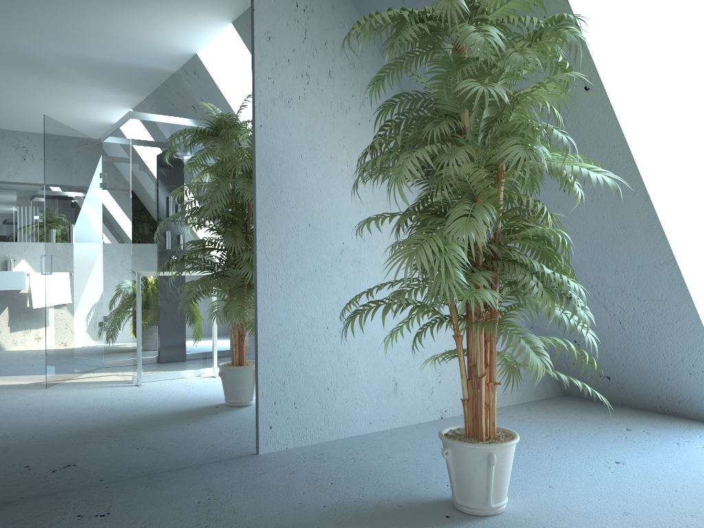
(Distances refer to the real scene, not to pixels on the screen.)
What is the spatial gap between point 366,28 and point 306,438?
6.32 ft

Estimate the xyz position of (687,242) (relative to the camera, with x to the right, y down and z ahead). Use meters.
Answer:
(1.58, -0.10, 2.87)

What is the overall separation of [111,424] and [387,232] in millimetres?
1636

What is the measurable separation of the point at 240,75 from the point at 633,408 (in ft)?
9.66

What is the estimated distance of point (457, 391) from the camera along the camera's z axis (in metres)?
3.55

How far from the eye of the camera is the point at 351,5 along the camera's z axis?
317cm

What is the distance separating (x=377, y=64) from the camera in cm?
326

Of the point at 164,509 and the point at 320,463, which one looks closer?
the point at 164,509

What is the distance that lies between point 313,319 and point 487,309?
42.7 inches

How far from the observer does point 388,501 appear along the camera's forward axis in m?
2.25

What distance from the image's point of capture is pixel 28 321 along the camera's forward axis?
7.65ft

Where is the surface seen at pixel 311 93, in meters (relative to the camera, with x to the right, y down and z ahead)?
(-0.20, -0.85, 3.03)

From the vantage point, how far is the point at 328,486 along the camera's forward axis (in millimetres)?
2411

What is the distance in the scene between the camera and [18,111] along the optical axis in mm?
2326

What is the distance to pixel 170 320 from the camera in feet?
8.64

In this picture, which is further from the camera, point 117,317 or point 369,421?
point 369,421

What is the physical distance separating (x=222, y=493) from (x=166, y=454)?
0.41 meters

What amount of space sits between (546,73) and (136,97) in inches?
69.5

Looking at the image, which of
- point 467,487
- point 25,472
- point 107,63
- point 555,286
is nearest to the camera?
point 555,286

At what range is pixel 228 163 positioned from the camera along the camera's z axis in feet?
9.18

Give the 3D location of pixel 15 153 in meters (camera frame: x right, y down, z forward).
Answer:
(-1.28, -0.42, 2.32)

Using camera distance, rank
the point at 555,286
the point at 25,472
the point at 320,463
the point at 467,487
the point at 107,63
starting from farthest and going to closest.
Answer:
the point at 320,463, the point at 107,63, the point at 25,472, the point at 467,487, the point at 555,286
